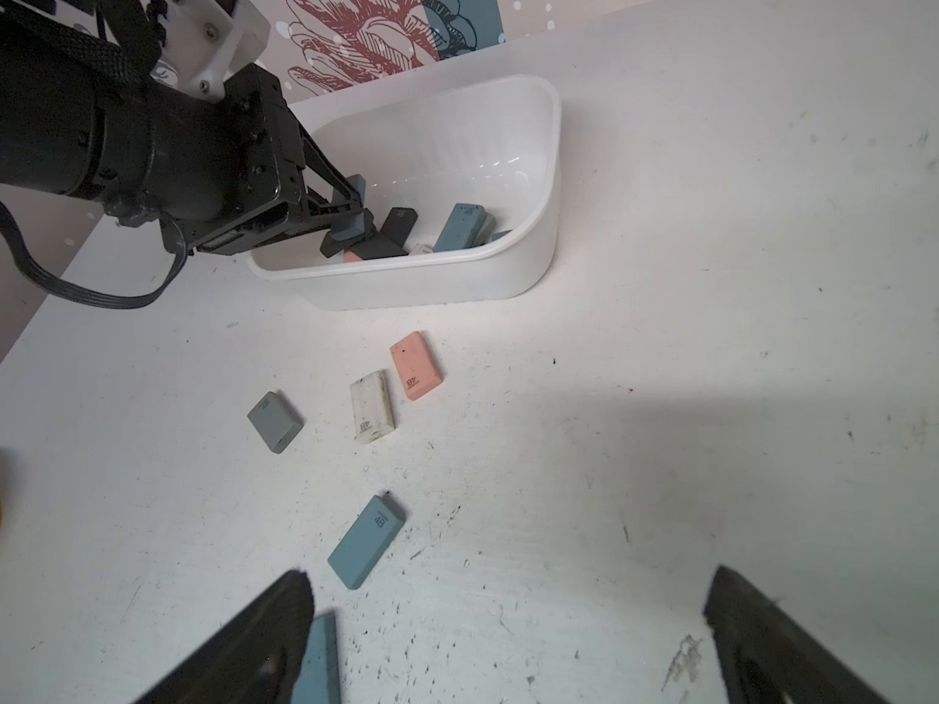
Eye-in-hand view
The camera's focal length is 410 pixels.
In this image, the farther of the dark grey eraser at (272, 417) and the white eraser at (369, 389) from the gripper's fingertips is the dark grey eraser.
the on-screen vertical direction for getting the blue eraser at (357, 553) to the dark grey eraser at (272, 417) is up
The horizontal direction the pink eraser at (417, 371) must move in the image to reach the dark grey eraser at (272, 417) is left.
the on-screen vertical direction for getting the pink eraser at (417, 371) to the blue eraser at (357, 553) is down
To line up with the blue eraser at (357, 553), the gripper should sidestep left.
